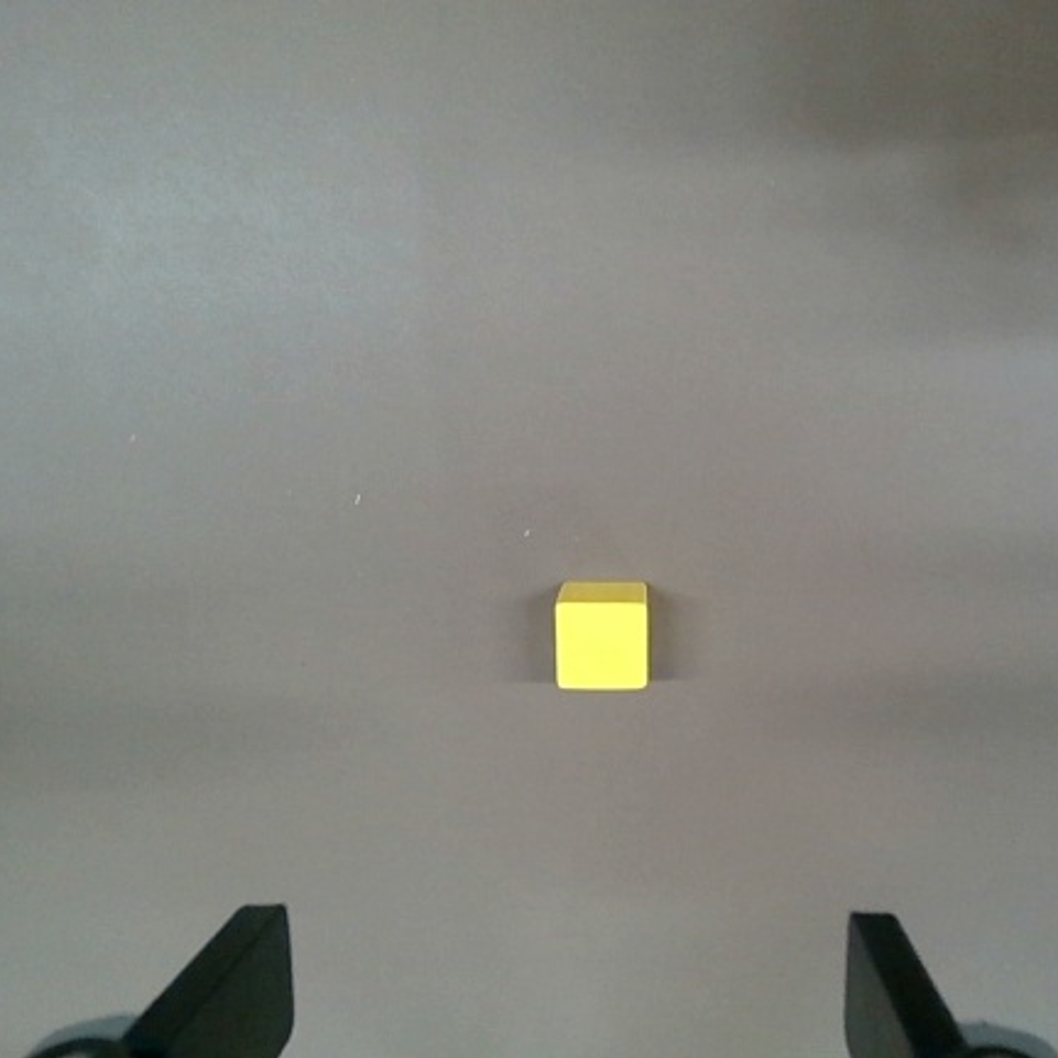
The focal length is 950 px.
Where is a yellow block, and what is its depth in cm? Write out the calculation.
Position in the image: (603, 635)
Endpoints: (554, 636), (650, 636)
Size in pixels = 650 - 554 = 96 px
True size ≈ 5.1 cm
Depth = focal length · true size / size in pixels = 950 · 5.1 / 96 = 50.5 cm
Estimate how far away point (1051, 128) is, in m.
0.492
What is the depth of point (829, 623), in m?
0.560
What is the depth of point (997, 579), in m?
0.553
